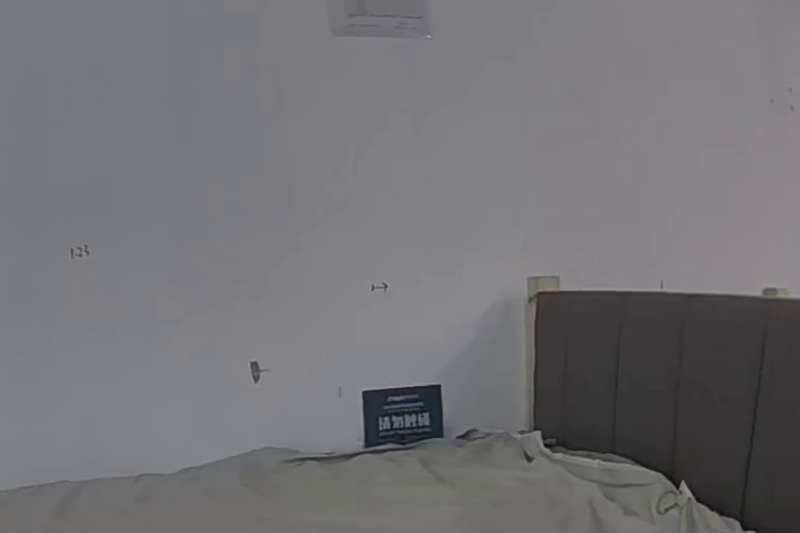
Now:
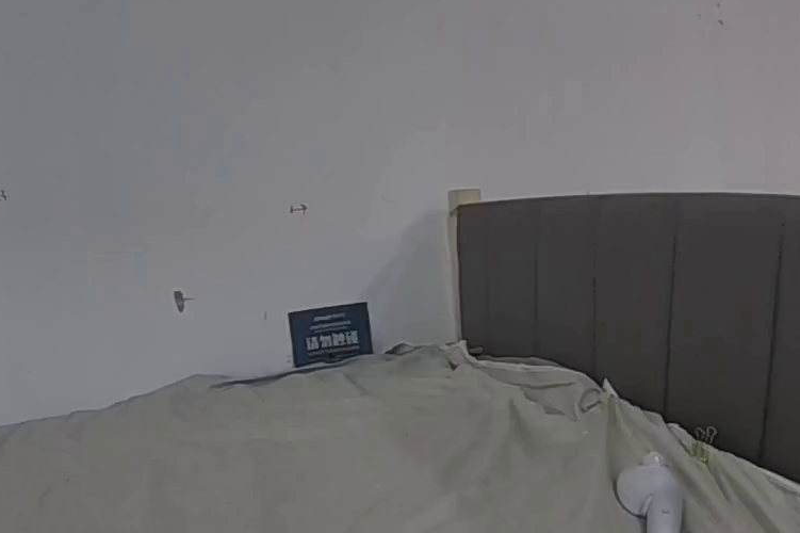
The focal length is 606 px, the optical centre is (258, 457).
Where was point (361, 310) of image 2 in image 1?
[435, 393]
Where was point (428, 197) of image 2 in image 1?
[508, 282]
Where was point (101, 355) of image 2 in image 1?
[172, 419]
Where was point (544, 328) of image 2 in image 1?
[622, 425]
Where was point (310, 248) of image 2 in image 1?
[388, 328]
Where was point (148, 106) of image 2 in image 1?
[235, 173]
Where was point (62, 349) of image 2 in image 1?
[133, 410]
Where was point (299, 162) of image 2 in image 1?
[382, 240]
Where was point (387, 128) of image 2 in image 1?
[469, 210]
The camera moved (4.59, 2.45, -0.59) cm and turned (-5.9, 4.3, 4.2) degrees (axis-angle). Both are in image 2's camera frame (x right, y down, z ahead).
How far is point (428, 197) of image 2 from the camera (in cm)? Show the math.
Match in image 1: (508, 282)
Lens distortion: too large to triangulate
Depth by eye ~ 121.2 cm
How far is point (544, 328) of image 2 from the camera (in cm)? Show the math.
Match in image 1: (622, 425)
Lens distortion: too large to triangulate
Depth by eye ~ 87.0 cm
